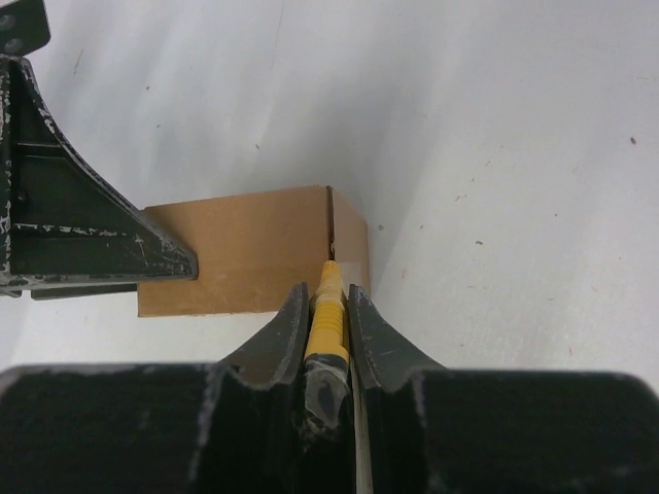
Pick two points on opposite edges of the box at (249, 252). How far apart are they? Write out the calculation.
Real span ≈ 6.0 cm
Edge pixels: (243, 195), (257, 311)
Span in the image = √((257 - 243)² + (311 - 195)²) = 117 px
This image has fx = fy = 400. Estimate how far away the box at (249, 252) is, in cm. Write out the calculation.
Distance from the camera = focal length × real span / span in the image = 400 × 6.0 / 117 = 20.5 cm
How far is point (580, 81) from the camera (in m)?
0.266
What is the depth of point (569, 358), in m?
0.248
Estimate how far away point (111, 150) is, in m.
0.362
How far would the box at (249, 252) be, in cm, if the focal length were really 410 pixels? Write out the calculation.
Distance from the camera = focal length × real span / span in the image = 410 × 6.0 / 117 = 21.0 cm
